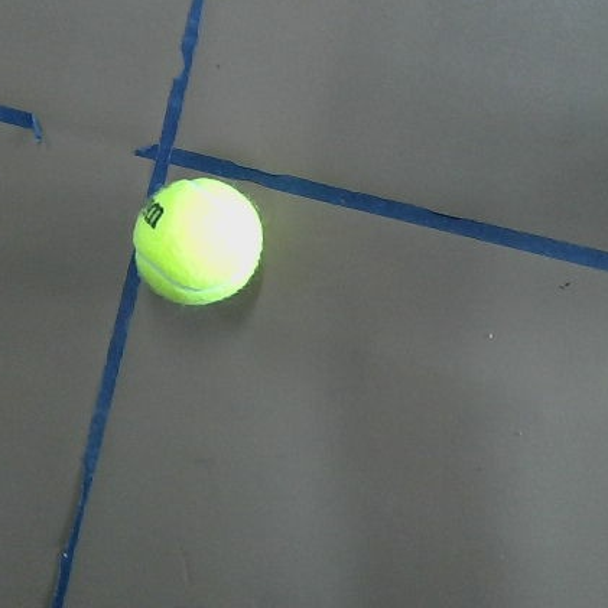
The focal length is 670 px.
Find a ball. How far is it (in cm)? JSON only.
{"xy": [197, 239], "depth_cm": 33.0}
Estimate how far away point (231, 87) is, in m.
0.394
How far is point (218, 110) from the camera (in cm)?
39.6
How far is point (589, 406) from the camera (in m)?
0.360
